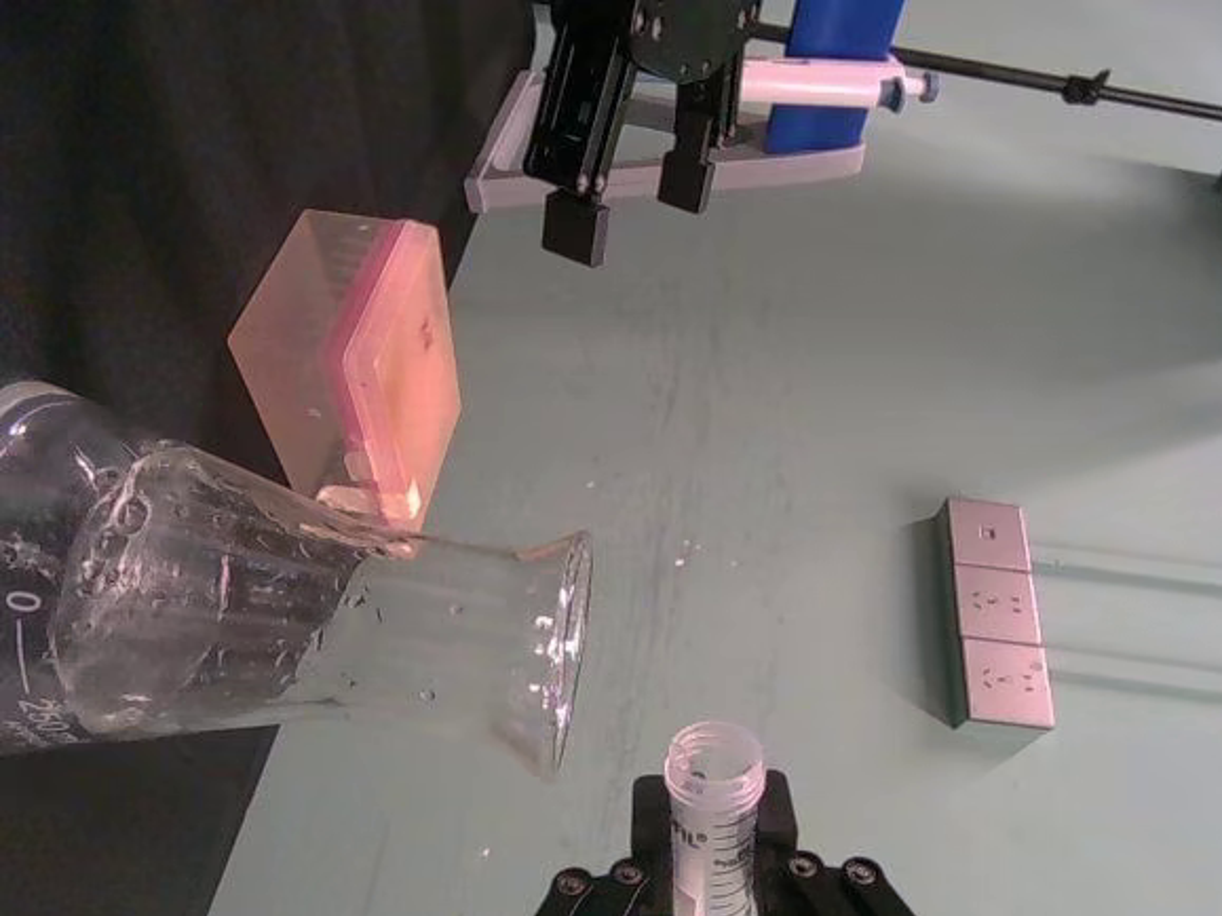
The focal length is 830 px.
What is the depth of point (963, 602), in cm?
84.0
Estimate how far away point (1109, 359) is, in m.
1.10
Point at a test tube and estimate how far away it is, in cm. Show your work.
Position in the image: (714, 760)
Endpoints: (672, 845), (752, 845)
Size in pixels = 752 - 672 = 80 px
True size ≈ 1.4 cm
Depth = focal length * true size / size in pixels = 830 * 1.4 / 80 = 14.5 cm
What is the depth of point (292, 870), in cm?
68.0
